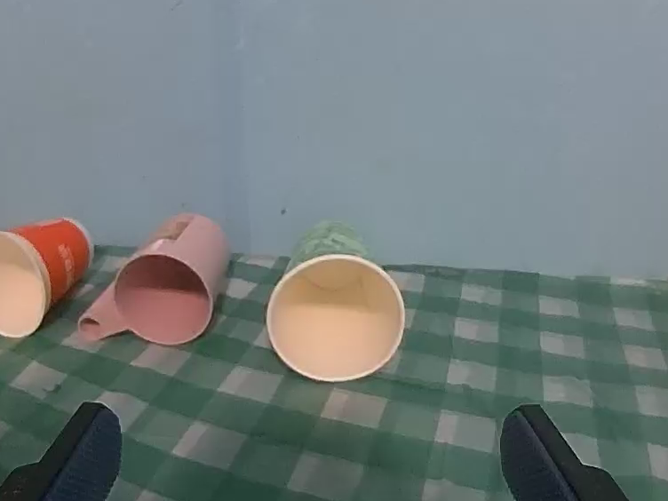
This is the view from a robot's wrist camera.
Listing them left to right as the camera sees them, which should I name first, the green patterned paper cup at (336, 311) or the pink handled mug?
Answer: the pink handled mug
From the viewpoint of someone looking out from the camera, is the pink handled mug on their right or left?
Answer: left
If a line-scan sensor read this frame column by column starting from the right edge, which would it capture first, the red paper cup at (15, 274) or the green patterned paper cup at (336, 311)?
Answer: the green patterned paper cup
